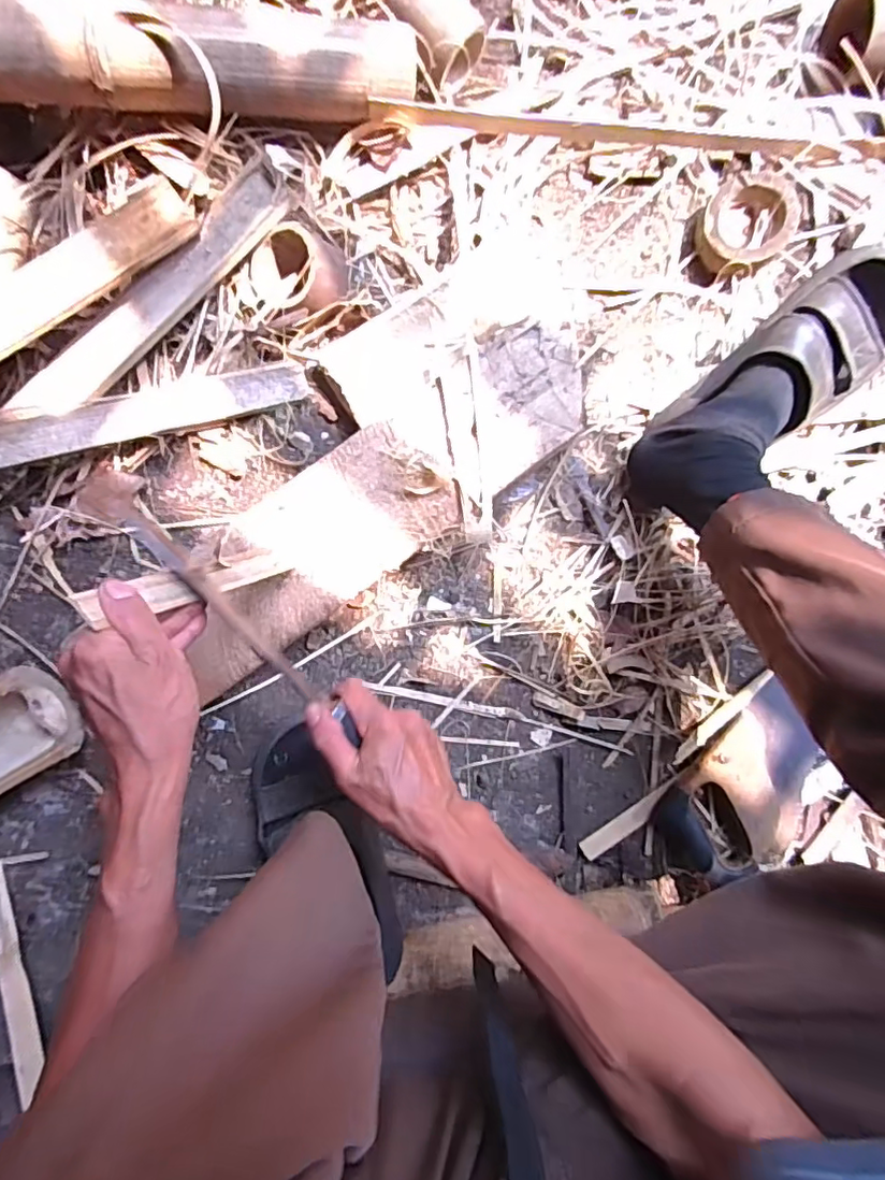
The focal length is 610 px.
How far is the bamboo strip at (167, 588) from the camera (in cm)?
44.6
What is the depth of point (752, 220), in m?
0.599
